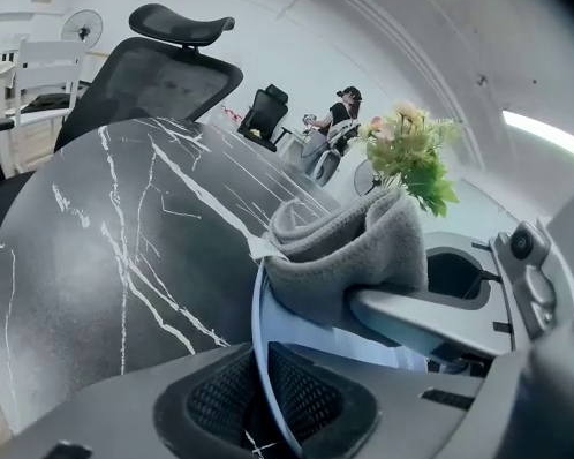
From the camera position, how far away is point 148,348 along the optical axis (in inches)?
2.30

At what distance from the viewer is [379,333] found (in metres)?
0.093

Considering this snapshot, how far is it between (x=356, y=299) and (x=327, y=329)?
0.256 feet

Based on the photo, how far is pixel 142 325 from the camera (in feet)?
0.210

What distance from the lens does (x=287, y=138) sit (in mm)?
2304

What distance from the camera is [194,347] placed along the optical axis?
0.246ft

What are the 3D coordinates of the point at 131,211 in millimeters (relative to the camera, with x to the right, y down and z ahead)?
(-120, -19, 106)

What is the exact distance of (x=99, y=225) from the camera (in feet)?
0.263

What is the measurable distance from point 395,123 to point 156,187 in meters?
0.426

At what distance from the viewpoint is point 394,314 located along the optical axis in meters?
0.082

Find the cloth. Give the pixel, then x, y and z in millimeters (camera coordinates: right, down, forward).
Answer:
(350,248), at (31, 9, 83)

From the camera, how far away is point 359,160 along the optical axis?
9.127ft

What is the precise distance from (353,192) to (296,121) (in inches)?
56.72

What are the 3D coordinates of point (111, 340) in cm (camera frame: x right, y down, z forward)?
(-8.6, 5.3, 4.8)

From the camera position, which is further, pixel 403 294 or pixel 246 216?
pixel 246 216

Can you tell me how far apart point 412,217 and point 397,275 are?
0.033 metres

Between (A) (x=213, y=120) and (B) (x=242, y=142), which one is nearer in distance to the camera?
(B) (x=242, y=142)
